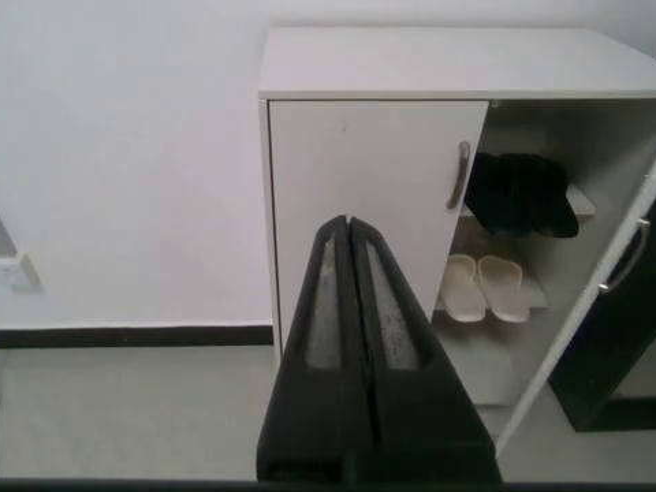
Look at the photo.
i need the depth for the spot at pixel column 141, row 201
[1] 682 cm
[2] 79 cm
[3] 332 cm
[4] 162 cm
[2] 79 cm
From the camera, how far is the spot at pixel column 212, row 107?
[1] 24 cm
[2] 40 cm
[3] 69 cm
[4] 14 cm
[3] 69 cm
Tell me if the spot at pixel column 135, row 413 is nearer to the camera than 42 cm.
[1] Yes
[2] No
[2] No
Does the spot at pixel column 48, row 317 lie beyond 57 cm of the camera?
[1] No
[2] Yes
[2] Yes
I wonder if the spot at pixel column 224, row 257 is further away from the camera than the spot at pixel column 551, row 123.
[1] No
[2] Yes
[2] Yes
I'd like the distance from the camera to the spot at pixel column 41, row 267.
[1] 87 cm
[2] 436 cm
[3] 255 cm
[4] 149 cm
[1] 87 cm
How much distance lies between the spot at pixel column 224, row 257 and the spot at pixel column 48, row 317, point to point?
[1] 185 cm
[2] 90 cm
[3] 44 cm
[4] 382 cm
[3] 44 cm
